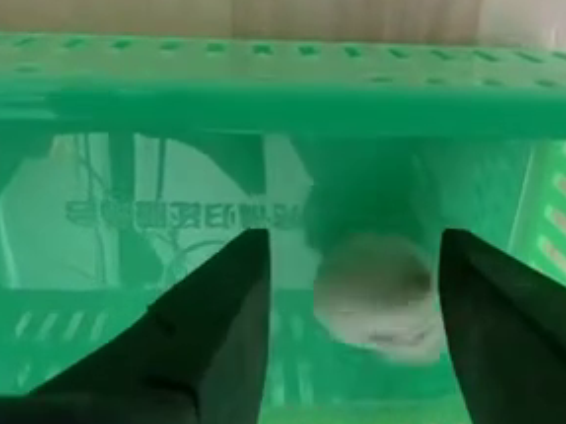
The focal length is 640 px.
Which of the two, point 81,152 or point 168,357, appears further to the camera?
point 81,152

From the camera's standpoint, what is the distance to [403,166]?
0.121 m

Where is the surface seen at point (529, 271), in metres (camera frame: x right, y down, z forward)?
(0.034, 0.008, 0.089)

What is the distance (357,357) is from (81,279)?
0.203 feet

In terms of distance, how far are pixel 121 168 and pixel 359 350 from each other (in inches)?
2.58

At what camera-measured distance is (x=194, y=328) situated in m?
0.072

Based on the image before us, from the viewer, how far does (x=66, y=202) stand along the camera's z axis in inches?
4.82

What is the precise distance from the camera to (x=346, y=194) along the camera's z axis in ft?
0.407

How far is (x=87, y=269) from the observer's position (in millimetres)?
130

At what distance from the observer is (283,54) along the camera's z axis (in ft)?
0.286

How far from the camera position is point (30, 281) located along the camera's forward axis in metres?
0.131

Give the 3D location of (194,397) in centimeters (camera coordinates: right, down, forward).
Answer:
(-0.8, 1.7, 6.0)

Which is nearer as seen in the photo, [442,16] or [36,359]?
[442,16]

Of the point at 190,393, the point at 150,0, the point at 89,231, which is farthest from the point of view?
the point at 89,231

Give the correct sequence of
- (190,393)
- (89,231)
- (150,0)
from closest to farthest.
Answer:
(190,393)
(150,0)
(89,231)

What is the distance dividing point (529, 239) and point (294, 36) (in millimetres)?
62

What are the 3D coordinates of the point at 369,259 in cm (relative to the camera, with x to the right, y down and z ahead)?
(1.7, 0.9, 12.9)

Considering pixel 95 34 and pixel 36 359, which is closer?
pixel 95 34

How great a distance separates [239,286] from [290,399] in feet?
0.249

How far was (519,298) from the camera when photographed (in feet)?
0.263

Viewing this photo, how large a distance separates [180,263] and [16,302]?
0.034 meters

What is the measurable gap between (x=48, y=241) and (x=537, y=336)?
91 mm

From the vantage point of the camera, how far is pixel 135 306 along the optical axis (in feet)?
0.444
